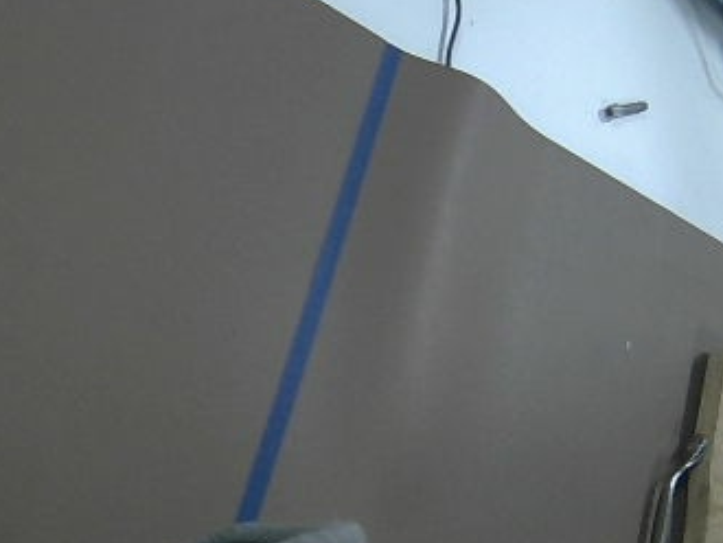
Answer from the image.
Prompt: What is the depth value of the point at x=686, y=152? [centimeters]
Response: about 82.2 cm

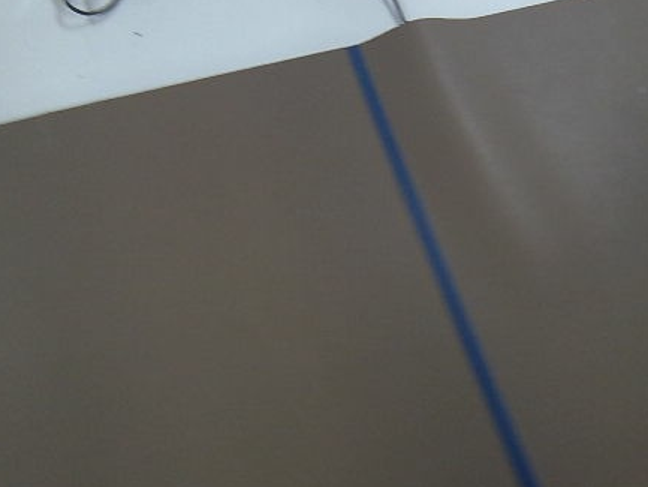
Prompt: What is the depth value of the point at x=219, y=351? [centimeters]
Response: about 42.8 cm

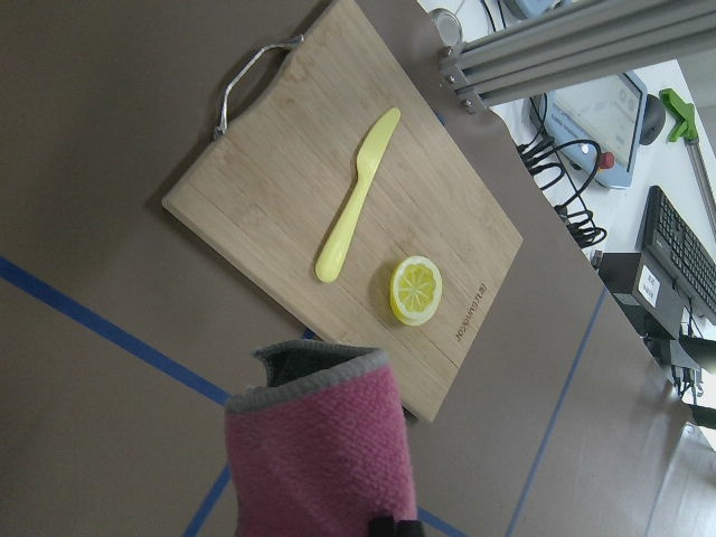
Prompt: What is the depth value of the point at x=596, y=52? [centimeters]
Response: about 42.2 cm

